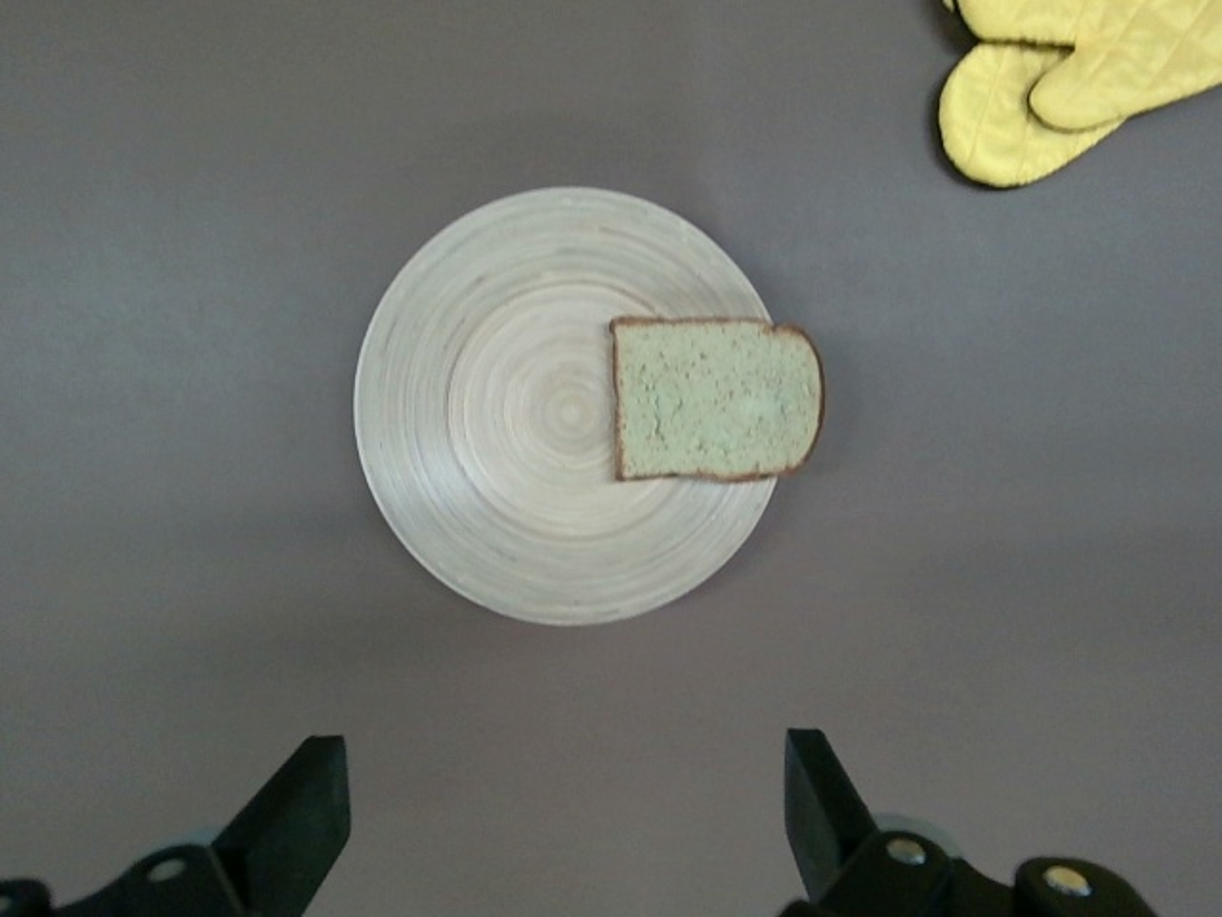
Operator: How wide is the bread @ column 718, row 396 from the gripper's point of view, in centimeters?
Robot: roughly 13.9 cm
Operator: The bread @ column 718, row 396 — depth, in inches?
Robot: roughly 19.7 in
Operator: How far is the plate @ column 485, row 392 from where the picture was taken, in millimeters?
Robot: roughly 542 mm
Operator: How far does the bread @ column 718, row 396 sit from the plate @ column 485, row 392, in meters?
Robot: roughly 0.170 m
